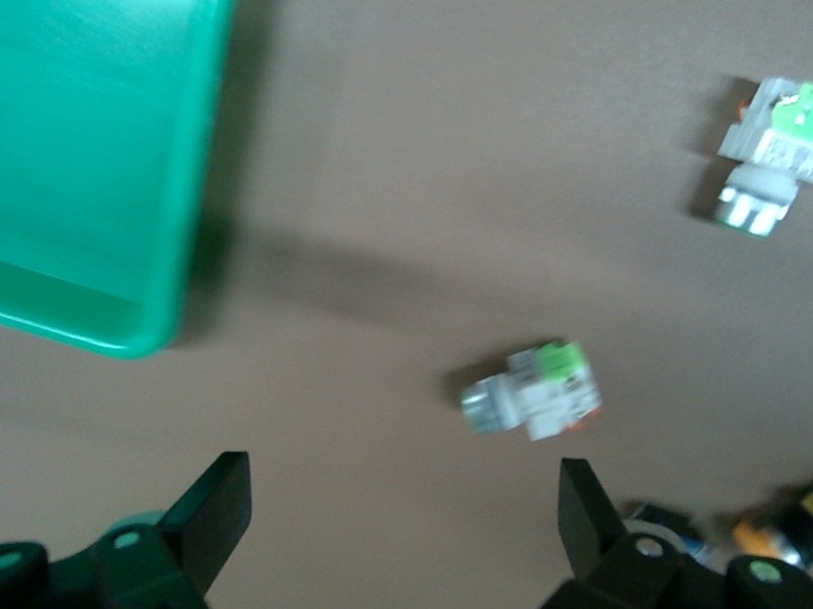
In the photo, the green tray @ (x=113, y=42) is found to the left of the gripper.
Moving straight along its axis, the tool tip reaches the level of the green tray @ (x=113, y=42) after 0.076 metres.
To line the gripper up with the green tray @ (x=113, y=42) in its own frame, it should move 0.131 metres to the left and 0.163 metres up.
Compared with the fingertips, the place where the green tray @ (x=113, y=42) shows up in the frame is higher.
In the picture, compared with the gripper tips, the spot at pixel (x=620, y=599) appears lower.
